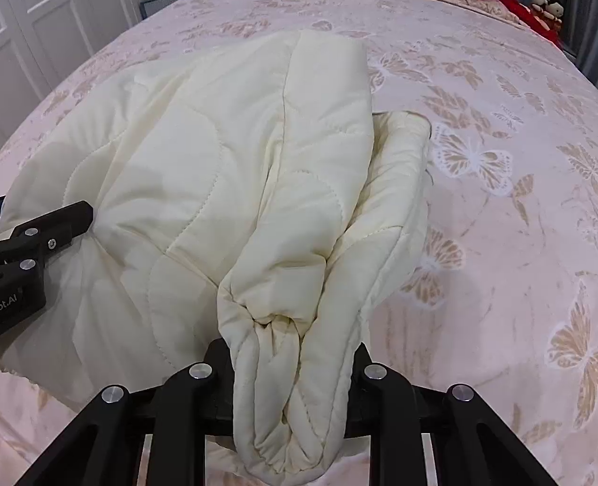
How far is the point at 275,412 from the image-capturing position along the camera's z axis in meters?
0.074

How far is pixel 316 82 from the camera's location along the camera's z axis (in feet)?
0.461

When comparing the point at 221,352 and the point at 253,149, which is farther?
the point at 253,149

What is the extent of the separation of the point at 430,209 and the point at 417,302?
3.43 inches

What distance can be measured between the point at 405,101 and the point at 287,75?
244 mm

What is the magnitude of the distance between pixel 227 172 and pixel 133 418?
10.5 cm

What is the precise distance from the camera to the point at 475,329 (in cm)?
18.0

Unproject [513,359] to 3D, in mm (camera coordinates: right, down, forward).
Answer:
(163, 87, 164)

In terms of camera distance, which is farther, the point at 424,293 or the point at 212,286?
the point at 424,293

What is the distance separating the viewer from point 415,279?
0.670 ft

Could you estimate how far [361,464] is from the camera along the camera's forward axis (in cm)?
14.0

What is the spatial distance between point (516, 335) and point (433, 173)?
167mm

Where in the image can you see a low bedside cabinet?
[155,5]

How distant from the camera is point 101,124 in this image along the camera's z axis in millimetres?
143

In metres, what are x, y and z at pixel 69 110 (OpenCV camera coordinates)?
(-0.421, -0.246, 0.375)

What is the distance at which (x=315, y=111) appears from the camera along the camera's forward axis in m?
0.131

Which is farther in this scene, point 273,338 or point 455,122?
point 455,122

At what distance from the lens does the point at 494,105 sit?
1.104 ft
